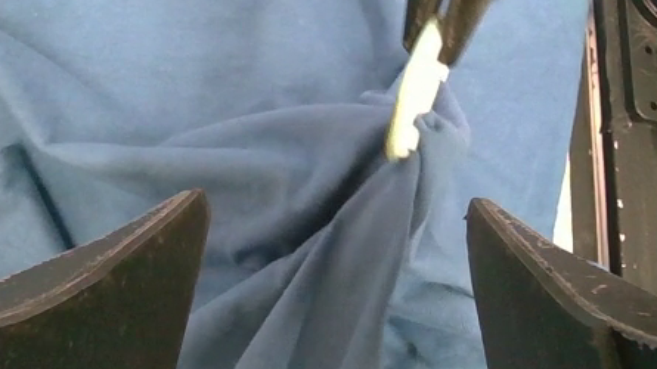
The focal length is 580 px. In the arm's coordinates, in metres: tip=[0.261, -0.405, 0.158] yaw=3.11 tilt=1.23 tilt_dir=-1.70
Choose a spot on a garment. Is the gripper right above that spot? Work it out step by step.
Garment: at (135, 18)
Spot straight below the gripper: (265, 268)
Offset right in the image ≈ -0.074 m
Offset up in the image ≈ 0.120 m
Image right, in the arm's axes = (cos(yaw), sin(yaw)) = (cos(3.11), sin(3.11)) = (-1.000, 0.032)
Image up, in the arm's axes = (-sin(yaw), cos(yaw)) = (-0.032, -1.000)
Move = offset right × image right + offset up × image up = -0.074 × (-1.000, 0.032) + 0.120 × (-0.032, -1.000) = (0.070, -0.122) m
Goal = tip + move = (0.261, -0.405) + (0.070, -0.122) = (0.331, -0.527) m
Distance to move = √(0.070² + (-0.122)²) = 0.141 m
Lined up (within 0.02 m)? 0.141 ≥ 0.02, so no
